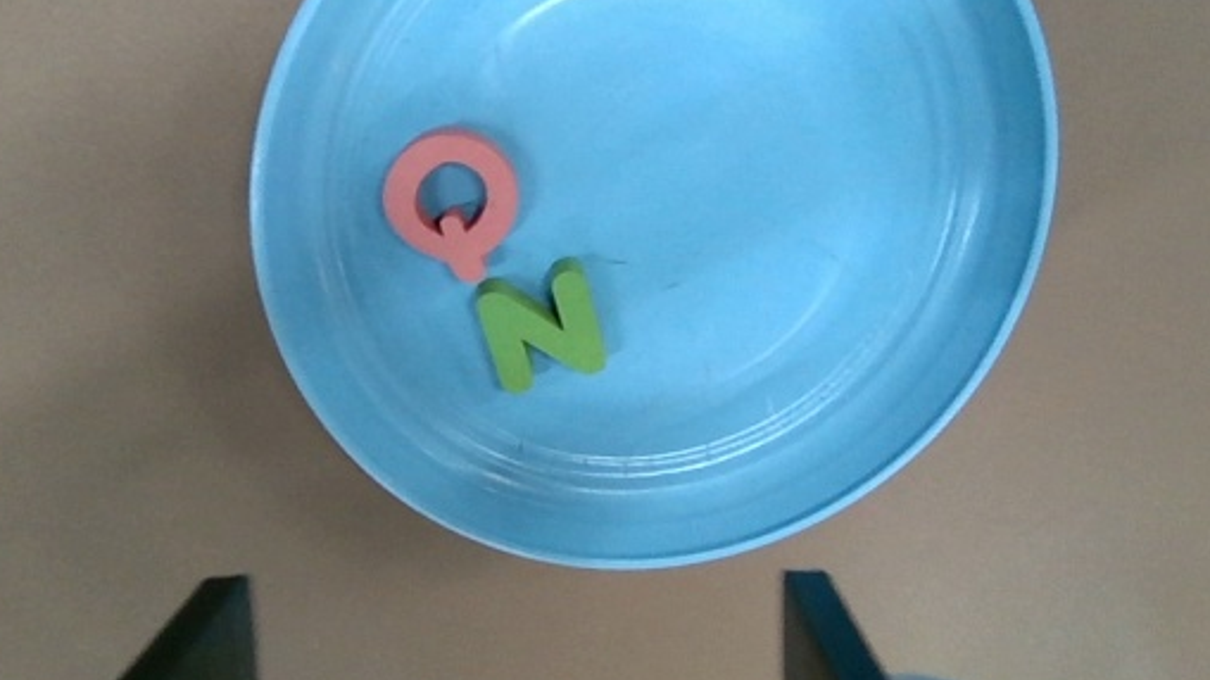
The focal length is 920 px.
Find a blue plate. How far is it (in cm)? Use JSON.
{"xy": [764, 112], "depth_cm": 23.3}
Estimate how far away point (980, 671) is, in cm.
32.1
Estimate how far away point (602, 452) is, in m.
0.258
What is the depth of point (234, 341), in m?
0.242
